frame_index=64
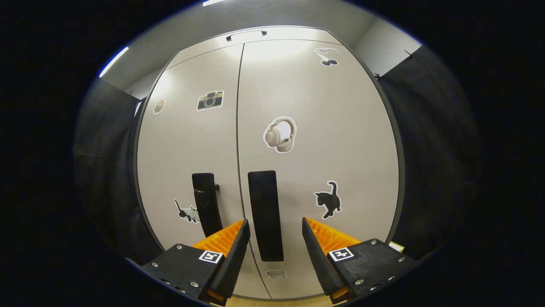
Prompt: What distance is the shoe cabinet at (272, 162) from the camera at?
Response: about 17.8 centimeters

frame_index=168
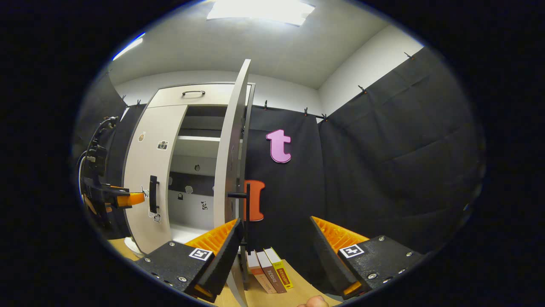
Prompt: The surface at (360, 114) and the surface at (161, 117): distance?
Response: about 98.1 centimeters

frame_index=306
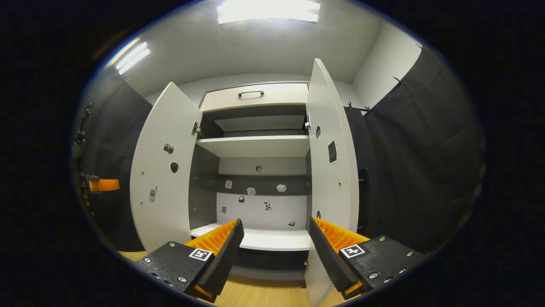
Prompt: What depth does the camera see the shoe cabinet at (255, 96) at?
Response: about 45.8 centimeters

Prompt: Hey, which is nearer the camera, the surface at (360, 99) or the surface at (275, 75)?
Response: the surface at (360, 99)

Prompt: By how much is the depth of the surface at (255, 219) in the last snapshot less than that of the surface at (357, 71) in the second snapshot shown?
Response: 42.9 centimeters

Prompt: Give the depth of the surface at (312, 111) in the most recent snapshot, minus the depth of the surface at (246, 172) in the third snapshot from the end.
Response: 16.2 centimeters

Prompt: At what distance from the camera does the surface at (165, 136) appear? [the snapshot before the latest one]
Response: about 29.1 centimeters

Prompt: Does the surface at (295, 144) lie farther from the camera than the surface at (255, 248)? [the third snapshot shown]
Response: yep

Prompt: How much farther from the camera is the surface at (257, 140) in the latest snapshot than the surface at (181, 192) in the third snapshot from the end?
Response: 26.2 centimeters

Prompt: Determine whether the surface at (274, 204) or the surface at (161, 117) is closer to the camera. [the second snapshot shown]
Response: the surface at (161, 117)

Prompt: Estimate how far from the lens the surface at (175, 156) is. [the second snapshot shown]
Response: about 55.7 centimeters

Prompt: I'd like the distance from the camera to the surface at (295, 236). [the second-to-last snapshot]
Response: about 64.1 centimeters

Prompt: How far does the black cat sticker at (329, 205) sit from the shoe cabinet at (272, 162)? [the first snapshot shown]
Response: about 10.4 centimeters

